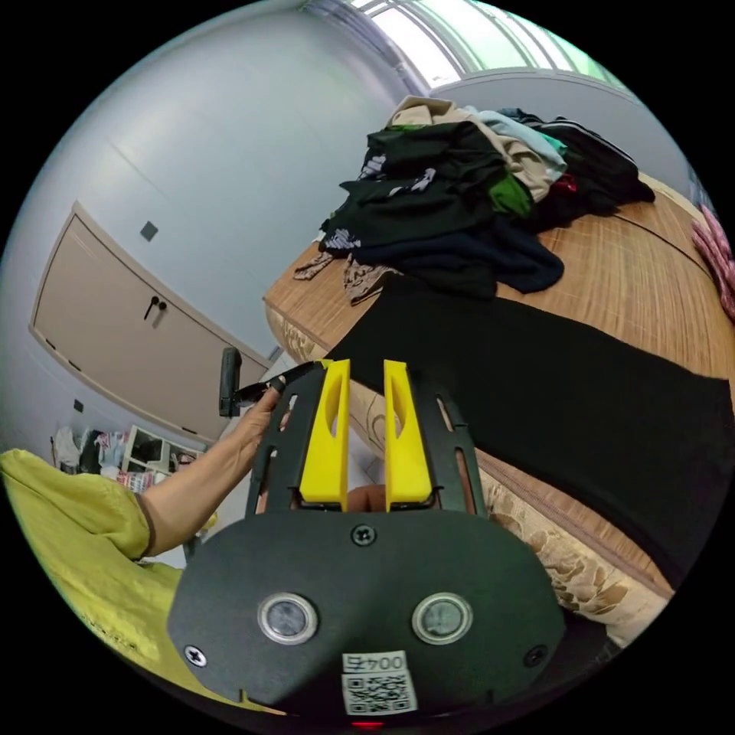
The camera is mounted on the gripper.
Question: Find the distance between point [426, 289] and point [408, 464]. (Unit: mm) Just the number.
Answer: 407

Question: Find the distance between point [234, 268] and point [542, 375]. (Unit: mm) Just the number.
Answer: 1558

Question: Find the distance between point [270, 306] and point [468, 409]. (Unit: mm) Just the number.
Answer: 791

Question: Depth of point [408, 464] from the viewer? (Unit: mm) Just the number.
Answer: 68

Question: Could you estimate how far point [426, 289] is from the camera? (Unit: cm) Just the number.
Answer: 40.6

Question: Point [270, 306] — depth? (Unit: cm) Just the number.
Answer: 77.9

